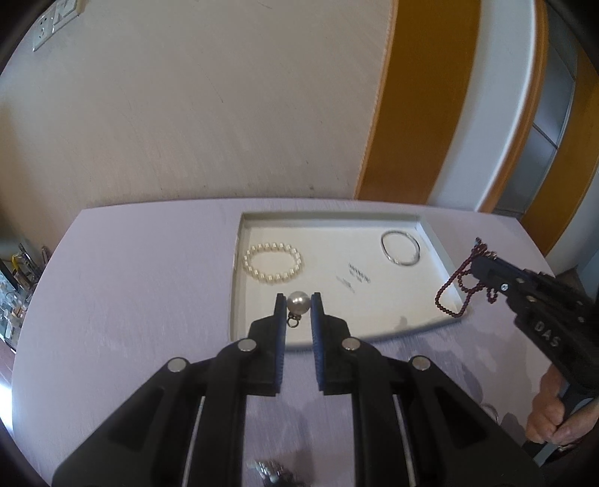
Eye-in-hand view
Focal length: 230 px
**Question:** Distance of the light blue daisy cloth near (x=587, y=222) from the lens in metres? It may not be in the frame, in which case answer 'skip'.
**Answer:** skip

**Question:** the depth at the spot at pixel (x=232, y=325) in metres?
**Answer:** Approximately 0.212 meters

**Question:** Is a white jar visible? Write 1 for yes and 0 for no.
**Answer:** 0

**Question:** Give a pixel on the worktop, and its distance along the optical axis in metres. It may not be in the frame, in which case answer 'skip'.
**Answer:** (x=124, y=300), 0.229 meters

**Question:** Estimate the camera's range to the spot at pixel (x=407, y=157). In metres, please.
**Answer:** Approximately 0.350 meters

